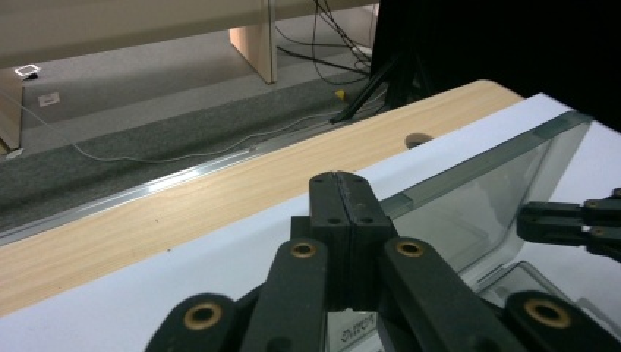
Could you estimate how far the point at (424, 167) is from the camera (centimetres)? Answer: 39.4 centimetres
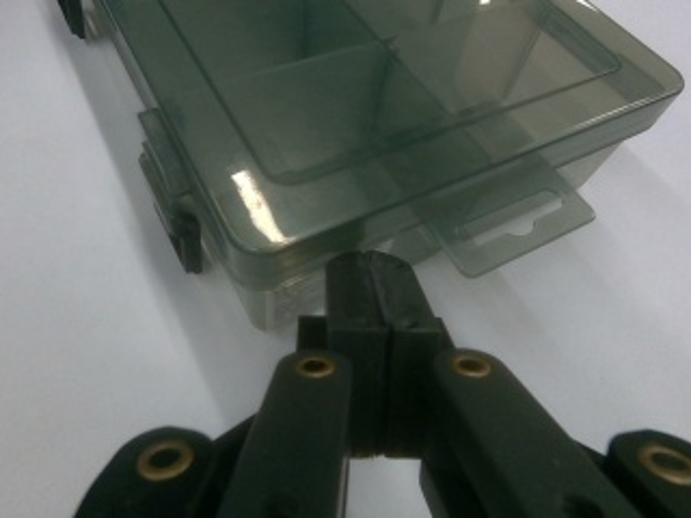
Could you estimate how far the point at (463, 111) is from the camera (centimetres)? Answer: 12.1 centimetres
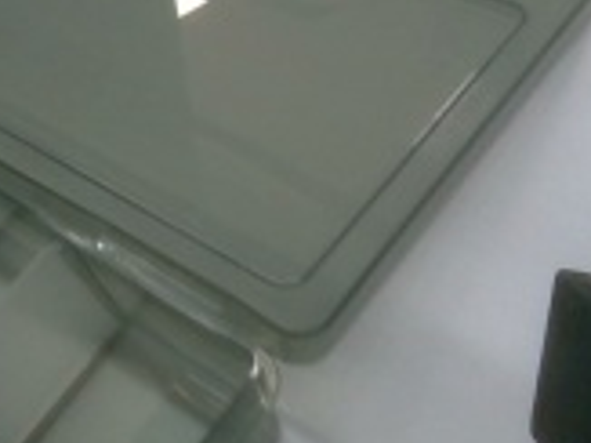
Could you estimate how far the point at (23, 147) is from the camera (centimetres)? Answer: 22.1 centimetres
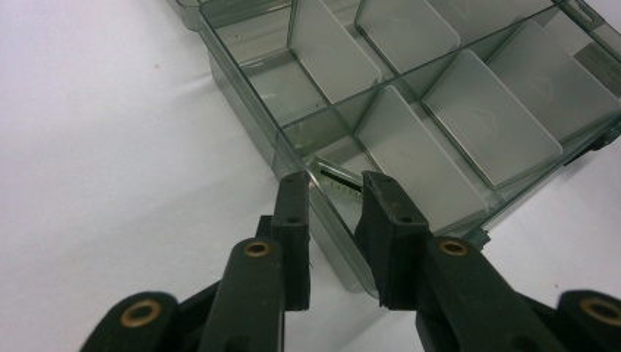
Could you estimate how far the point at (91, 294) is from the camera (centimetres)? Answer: 11.8 centimetres
